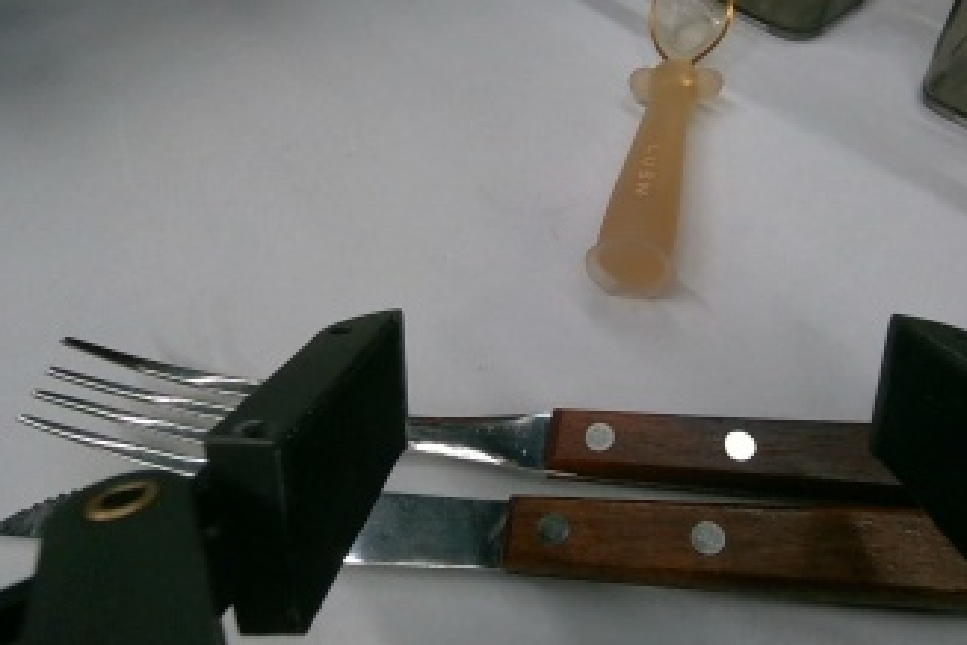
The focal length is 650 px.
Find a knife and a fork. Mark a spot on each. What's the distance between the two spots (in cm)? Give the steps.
Knife: pixel (835, 554), depth: about 10.8 cm
Fork: pixel (773, 457), depth: about 12.0 cm
Difference across the image: about 1.6 cm
Depth difference = 12.0 - 10.8 = 1.2 cm
Distance = sqrt(difference across the image^2 + depth difference^2) = sqrt(1.6^2 + 1.2^2) = 2.0 cm
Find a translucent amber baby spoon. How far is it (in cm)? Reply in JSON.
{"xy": [693, 1], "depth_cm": 22.6}
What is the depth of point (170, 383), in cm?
15.1
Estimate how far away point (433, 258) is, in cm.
16.6
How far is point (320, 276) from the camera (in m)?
0.17
